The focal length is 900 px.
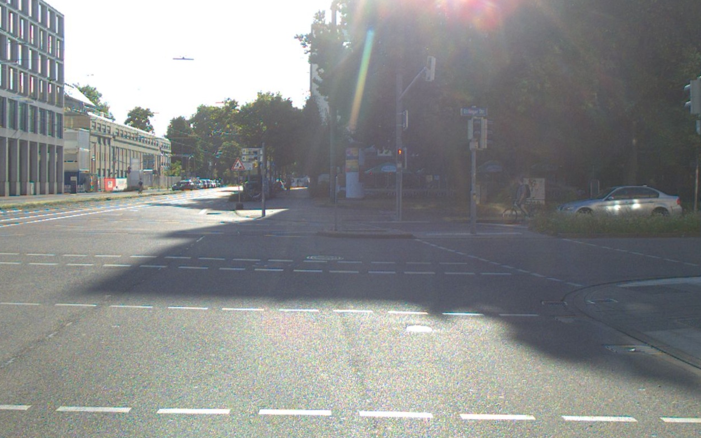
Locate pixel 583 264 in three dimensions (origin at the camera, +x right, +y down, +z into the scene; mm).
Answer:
(4614, 857, 17952)

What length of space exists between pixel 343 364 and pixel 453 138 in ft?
123

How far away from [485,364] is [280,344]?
207cm

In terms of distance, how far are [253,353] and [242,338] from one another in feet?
2.45

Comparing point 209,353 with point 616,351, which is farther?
point 616,351

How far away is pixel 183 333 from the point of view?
30.8 ft

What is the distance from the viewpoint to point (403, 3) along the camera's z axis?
148ft

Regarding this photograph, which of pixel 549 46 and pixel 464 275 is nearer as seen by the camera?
pixel 464 275

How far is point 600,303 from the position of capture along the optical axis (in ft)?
40.4

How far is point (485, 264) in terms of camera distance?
58.4 feet

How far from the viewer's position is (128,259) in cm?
1755

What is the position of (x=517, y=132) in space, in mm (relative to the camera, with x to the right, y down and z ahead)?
(8687, -4313, 46797)

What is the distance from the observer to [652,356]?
28.8 ft

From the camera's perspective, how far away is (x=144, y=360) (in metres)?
7.92

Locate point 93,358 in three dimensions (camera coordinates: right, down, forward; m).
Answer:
(-2.30, 1.19, 8.02)

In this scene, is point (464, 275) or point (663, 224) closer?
point (464, 275)

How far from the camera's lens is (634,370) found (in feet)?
26.4

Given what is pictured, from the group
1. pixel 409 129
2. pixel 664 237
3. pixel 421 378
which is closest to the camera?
pixel 421 378

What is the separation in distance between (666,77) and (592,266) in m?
30.8

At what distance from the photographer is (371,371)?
773 centimetres

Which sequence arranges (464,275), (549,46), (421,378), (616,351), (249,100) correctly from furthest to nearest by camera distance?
(249,100) → (549,46) → (464,275) → (616,351) → (421,378)

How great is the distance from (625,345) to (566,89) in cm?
3471

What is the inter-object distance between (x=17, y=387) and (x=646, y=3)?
39962 millimetres
